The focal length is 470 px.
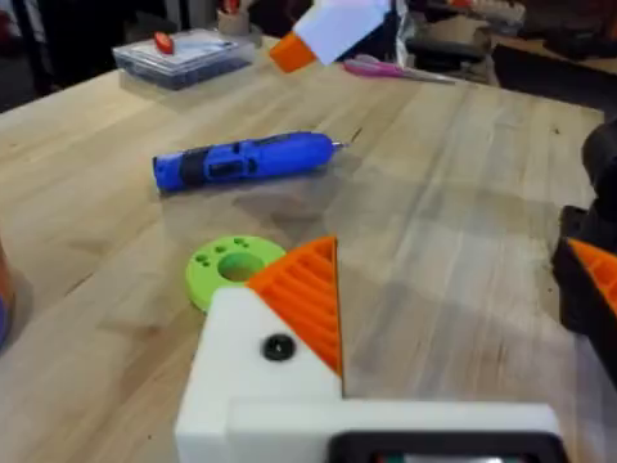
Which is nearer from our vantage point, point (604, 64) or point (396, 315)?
point (396, 315)

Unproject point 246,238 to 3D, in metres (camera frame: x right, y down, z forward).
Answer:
(-0.056, 0.006, 0.426)

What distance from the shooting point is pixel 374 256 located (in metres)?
0.447

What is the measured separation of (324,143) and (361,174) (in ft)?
0.204

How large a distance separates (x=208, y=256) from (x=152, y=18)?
2.428 m

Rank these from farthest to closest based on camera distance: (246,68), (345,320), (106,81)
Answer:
(246,68) → (106,81) → (345,320)

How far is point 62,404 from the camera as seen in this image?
12.25 inches

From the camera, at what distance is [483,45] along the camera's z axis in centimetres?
144.5

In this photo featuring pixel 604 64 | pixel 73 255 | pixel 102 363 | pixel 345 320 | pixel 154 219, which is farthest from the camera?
pixel 604 64

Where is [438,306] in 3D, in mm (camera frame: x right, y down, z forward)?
(113, 65, 397)

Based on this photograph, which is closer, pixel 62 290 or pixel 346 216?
pixel 62 290

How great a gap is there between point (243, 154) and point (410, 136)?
270 mm

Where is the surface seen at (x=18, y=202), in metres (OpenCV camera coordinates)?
(-0.286, -0.028, 0.483)

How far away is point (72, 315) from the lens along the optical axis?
0.371 meters

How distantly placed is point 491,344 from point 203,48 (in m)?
0.662

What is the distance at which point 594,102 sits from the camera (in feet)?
5.061

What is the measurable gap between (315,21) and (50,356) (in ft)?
0.987

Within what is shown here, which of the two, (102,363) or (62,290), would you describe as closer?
(102,363)

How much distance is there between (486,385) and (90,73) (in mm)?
2700

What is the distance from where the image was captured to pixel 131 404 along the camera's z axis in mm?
313

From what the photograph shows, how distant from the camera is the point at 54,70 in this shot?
2554mm

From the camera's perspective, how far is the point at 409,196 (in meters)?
0.538

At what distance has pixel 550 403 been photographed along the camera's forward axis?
12.80 inches
